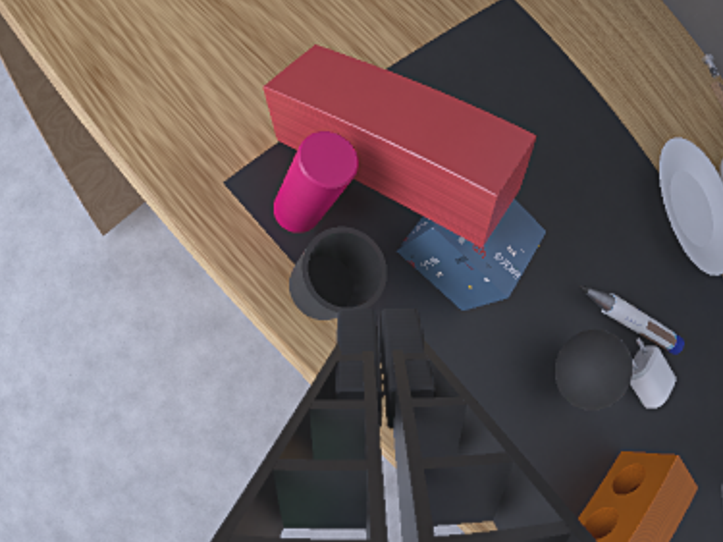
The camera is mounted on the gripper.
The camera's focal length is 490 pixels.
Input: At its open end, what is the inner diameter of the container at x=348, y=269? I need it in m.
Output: 0.039 m
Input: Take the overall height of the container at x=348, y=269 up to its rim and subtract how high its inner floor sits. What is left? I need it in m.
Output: 0.043 m
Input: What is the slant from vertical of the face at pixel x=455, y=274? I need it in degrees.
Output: 0°
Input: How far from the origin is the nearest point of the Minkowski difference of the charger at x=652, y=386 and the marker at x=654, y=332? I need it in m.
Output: 0.007 m
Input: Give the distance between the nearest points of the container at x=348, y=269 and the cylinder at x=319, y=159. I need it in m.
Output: 0.012 m
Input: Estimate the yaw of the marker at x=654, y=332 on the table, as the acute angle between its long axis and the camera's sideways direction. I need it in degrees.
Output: 21°
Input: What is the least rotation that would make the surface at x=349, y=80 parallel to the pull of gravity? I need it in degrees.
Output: 63°
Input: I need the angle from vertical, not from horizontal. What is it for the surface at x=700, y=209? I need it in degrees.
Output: 89°
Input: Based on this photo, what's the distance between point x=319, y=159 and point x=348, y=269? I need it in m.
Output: 0.088 m
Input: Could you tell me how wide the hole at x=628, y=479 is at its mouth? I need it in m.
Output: 0.029 m
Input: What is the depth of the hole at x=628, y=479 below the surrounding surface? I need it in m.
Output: 0.025 m
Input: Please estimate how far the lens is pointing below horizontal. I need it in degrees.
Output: 68°
